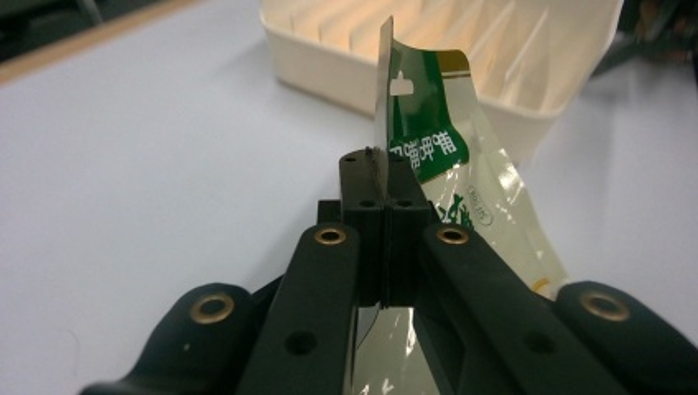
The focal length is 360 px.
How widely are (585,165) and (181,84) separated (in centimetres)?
32.0

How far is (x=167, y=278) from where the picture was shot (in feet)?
0.588

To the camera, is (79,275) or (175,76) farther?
(175,76)

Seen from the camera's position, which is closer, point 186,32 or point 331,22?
point 331,22

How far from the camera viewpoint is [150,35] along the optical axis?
35.8cm

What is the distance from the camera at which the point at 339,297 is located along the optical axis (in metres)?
0.060

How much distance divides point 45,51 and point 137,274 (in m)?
0.286

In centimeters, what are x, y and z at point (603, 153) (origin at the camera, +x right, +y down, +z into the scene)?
(18.8, -3.3, 26.2)

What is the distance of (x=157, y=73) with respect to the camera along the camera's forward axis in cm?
31.1

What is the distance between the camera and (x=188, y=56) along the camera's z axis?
1.091 feet

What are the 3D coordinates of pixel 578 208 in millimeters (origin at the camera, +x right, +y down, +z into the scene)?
(145, 7, 224)

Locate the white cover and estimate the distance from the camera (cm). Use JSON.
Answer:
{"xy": [165, 148], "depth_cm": 24.5}

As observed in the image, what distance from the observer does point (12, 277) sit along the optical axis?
6.95 inches

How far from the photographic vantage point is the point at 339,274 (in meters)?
0.066

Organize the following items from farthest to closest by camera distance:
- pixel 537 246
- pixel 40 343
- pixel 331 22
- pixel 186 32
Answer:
pixel 186 32
pixel 331 22
pixel 537 246
pixel 40 343

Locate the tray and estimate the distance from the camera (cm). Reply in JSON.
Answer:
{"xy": [509, 74], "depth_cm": 31.1}

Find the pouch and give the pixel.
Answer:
(442,176)

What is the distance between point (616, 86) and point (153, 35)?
451mm

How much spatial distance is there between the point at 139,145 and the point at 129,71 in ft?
0.358

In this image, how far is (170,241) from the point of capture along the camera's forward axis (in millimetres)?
195
